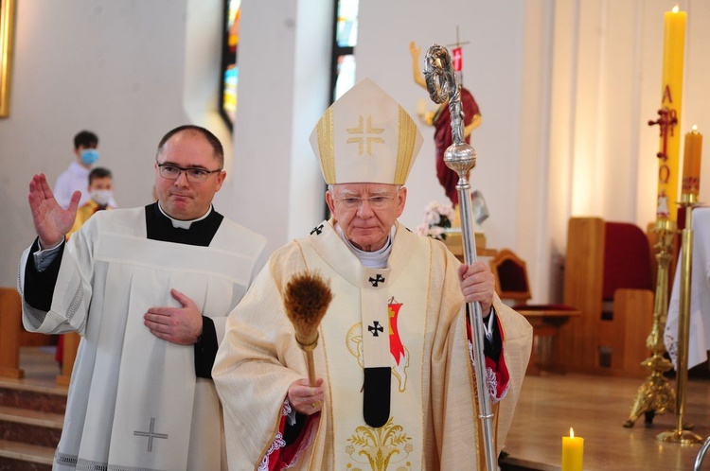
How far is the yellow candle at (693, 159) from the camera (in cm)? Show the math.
Endpoints: (694, 125), (690, 195)
True size ≈ 37.9 cm
Apparent size = √((694 − 690)² + (195 − 125)²) = 70 px
Focal length ≈ 940 px
Depth = focal length × true size ÷ apparent size = 940 × 37.9 ÷ 70 = 508.9 cm
